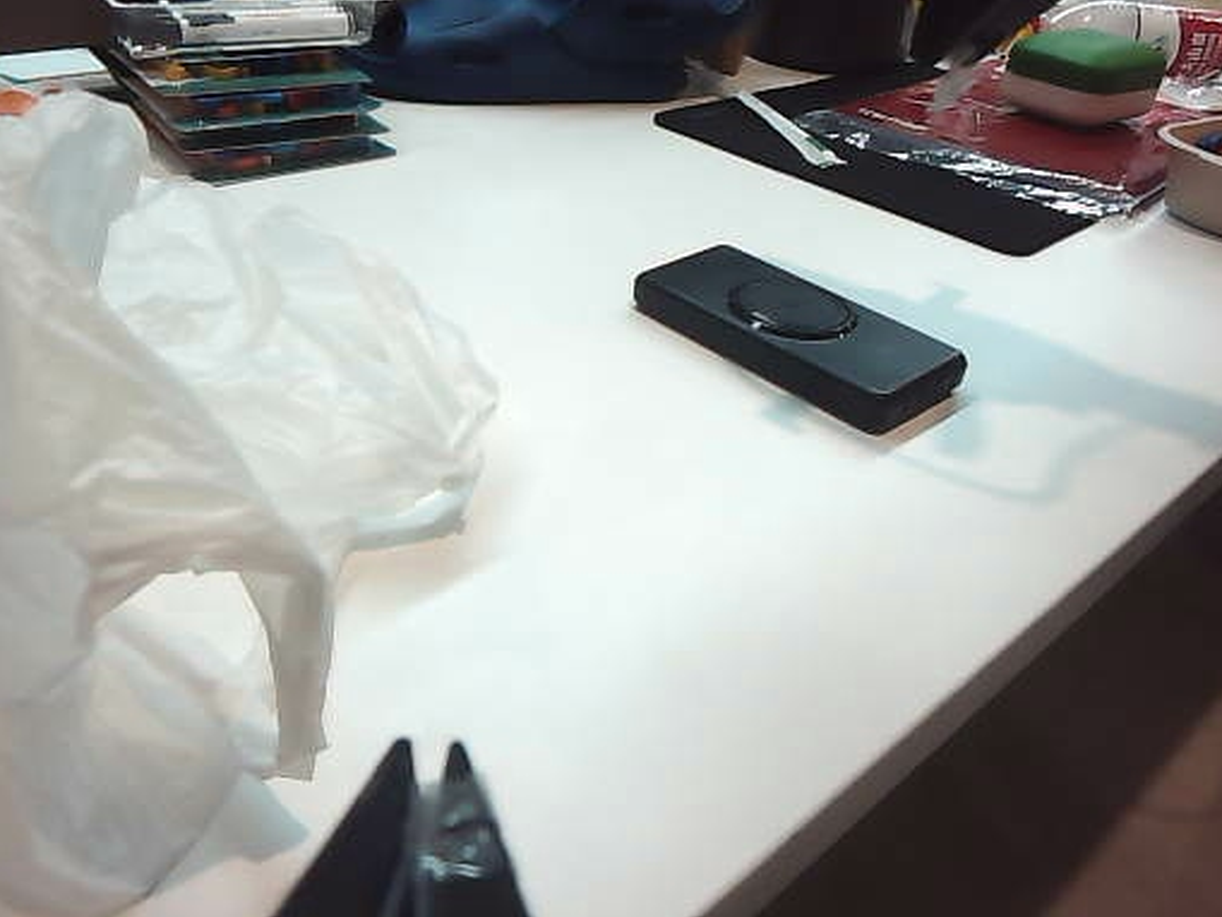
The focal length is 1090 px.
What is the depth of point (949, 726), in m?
0.321
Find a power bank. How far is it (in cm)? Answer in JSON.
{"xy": [834, 354], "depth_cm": 46.1}
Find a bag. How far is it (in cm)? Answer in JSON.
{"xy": [49, 385], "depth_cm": 20.3}
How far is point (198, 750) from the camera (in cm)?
26.4
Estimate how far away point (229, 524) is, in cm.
20.9
